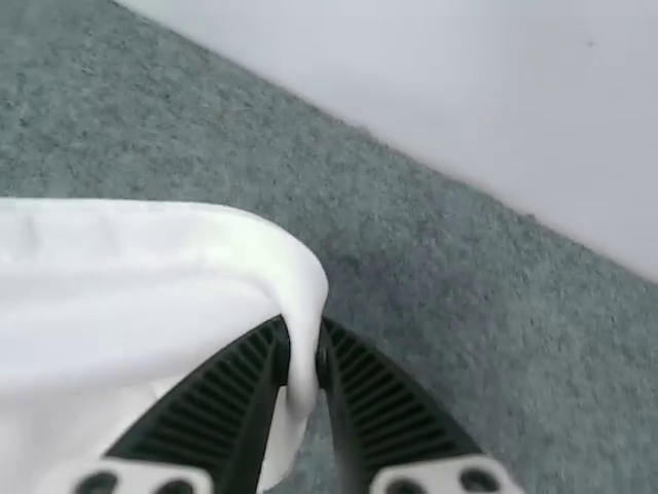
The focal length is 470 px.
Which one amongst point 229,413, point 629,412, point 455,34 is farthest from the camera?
point 629,412

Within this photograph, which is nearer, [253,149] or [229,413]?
[229,413]

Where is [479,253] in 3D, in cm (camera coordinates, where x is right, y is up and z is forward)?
(10.7, -0.8, 32.3)

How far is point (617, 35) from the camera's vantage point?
0.731 feet

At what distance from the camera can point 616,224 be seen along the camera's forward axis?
327 millimetres

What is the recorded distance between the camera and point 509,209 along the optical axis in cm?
34.3

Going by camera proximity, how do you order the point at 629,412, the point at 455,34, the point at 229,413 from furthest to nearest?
the point at 629,412 → the point at 455,34 → the point at 229,413

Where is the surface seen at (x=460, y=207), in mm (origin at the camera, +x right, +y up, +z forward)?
(96, 25, 332)

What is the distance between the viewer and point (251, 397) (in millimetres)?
99

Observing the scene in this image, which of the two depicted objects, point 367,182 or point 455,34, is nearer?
point 455,34

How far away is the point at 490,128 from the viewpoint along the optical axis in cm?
29.5

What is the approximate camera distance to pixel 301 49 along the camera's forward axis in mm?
292

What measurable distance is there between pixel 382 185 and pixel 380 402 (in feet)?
0.780

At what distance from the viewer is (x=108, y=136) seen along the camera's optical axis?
28.2 cm

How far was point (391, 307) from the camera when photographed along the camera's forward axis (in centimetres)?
29.3

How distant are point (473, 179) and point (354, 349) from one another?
25.0 cm

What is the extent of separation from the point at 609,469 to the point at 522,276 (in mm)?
132

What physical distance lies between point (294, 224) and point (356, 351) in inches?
7.28

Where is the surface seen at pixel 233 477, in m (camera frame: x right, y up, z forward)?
(-0.015, -0.040, 0.079)

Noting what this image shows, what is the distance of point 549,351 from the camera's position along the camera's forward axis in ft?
1.026

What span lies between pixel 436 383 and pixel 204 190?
18.4cm

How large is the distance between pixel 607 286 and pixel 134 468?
360 mm

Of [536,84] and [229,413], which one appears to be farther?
[536,84]
